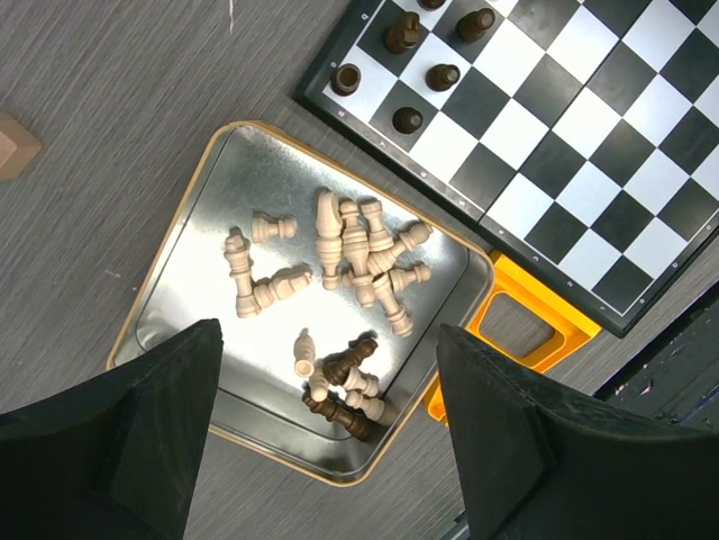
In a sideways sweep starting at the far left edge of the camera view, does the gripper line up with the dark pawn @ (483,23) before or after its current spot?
After.
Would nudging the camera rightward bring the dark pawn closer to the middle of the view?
Yes.
